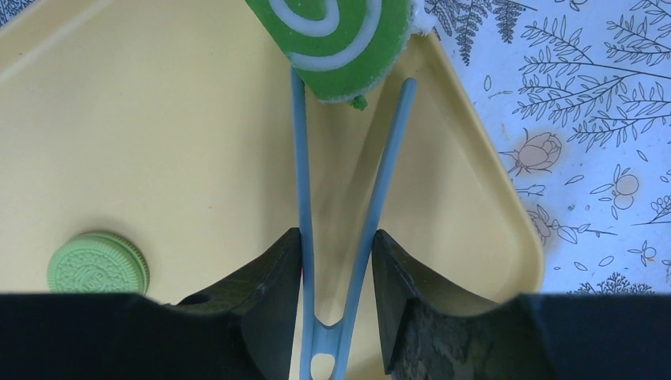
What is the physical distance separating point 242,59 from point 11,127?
11.2 centimetres

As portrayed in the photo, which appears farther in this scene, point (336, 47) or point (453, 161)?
point (453, 161)

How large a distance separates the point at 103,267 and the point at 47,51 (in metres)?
0.099

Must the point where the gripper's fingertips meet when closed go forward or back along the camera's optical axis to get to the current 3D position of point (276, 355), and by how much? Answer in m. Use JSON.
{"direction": "back", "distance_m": 0.064}

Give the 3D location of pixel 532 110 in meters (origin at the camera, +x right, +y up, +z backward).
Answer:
(0.086, 0.037, -0.150)

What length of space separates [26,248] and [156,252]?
6.5cm

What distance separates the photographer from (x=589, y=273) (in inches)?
6.52

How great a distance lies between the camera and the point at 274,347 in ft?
0.270

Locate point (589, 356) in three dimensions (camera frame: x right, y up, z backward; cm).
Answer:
(2.2, -1.4, -3.0)

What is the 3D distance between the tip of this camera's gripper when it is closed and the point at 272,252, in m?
0.044

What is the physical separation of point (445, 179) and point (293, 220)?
0.072 meters

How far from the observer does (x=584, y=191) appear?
157 mm

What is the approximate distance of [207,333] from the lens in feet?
0.154

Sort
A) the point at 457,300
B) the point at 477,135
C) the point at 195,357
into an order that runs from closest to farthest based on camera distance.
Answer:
the point at 195,357 → the point at 457,300 → the point at 477,135

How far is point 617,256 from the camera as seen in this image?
16.4 centimetres

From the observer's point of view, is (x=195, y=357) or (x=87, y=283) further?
(x=87, y=283)

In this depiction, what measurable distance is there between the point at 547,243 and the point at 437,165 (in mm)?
67

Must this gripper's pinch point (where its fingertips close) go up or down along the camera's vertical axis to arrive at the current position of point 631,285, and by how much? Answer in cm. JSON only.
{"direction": "down", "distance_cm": 2.7}

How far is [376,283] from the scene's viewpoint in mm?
131

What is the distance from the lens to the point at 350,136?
0.498 ft

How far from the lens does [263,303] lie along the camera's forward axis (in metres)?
0.072

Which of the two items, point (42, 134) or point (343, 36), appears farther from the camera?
point (42, 134)

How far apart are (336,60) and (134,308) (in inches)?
3.90

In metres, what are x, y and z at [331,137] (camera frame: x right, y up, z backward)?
(-0.003, 0.025, -0.152)

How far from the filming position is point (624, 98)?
0.486 ft

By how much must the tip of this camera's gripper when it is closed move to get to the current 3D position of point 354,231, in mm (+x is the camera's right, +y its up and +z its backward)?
(8, 1, -12)

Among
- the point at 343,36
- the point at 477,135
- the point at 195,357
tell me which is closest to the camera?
the point at 195,357
